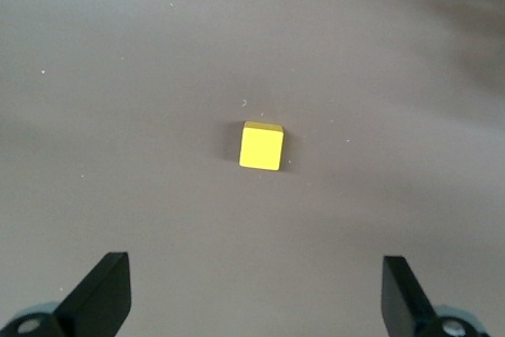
fingers to the block forward along the gripper's pointing direction = 380 millimetres.
